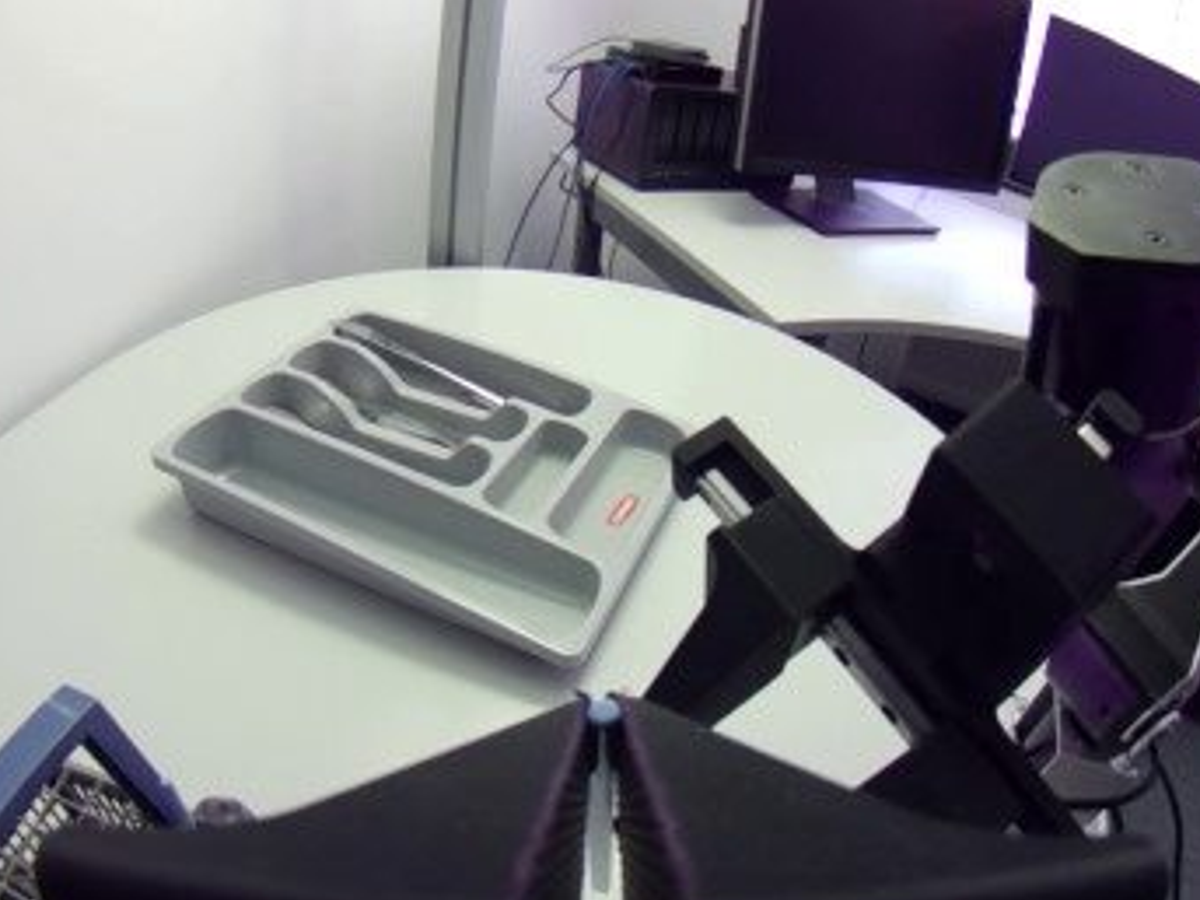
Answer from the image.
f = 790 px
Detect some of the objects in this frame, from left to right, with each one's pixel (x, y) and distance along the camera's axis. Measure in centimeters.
1. gray cutlery tray: [509, 499], 60.5 cm
2. black electronic box: [648, 131], 123.8 cm
3. white desk: [732, 250], 115.2 cm

